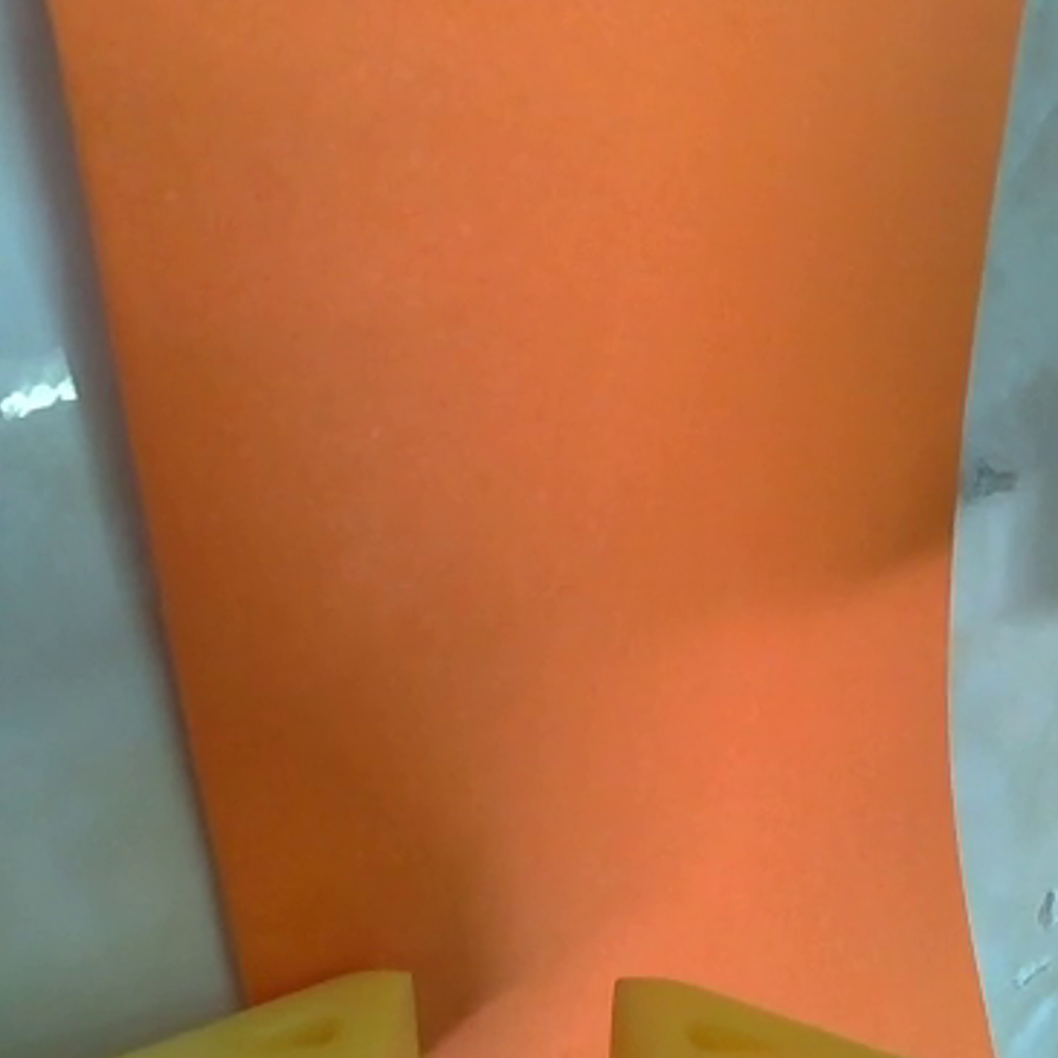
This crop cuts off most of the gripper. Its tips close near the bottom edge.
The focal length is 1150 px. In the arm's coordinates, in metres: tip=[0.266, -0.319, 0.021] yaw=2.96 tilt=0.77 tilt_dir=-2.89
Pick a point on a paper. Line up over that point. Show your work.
Paper: at (555, 491)
Going straight down, the gripper lands at: (452, 994)
Offset right in the image ≈ 0.010 m
Offset up in the image ≈ 0.043 m
Image right, in the arm's axes = (cos(yaw), sin(yaw)) = (cos(2.96), sin(2.96)) = (-0.984, 0.181)
Image up, in the arm's axes = (-sin(yaw), cos(yaw)) = (-0.181, -0.984)
Move = offset right × image right + offset up × image up = 0.010 × (-0.984, 0.181) + 0.043 × (-0.181, -0.984) = (-0.018, -0.041) m
Goal = tip + move = (0.266, -0.319) + (-0.018, -0.041) = (0.248, -0.360) m
Distance to move = √((-0.018)² + (-0.041)²) = 0.045 m
Already lined up (within 0.02 m)? 0.045 ≥ 0.02, so no
